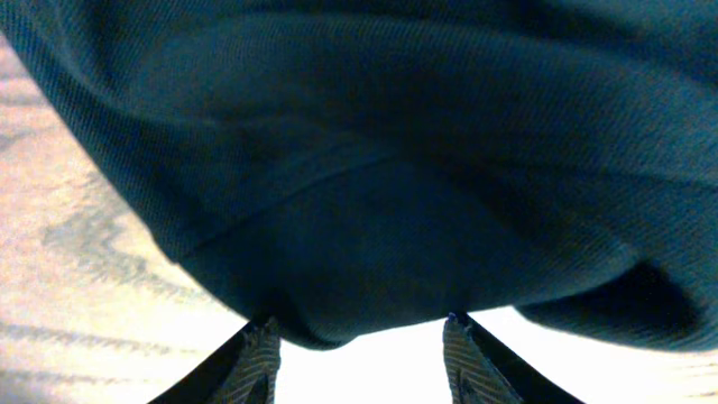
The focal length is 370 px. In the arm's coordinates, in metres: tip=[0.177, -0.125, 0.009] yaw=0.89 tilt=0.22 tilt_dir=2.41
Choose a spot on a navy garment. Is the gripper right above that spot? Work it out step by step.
Navy garment: at (315, 196)
Going straight down, the gripper lands at: (358, 314)
Gap right in the image ≈ -0.011 m
Gap up in the image ≈ 0.033 m
Image right, in the arm's axes = (cos(yaw), sin(yaw)) = (cos(0.89), sin(0.89)) = (0.629, 0.777)
Image up, in the arm's axes = (-sin(yaw), cos(yaw)) = (-0.777, 0.629)
Move = gap right · image right + gap up · image up = -0.011 · (0.629, 0.777) + 0.033 · (-0.777, 0.629) = (-0.033, 0.012) m
Goal = tip + move = (0.177, -0.125) + (-0.033, 0.012) = (0.144, -0.113) m
Length of the move = √((-0.033)² + 0.012²) = 0.035 m
Lined up (within 0.02 m)? 0.035 ≥ 0.02, so no
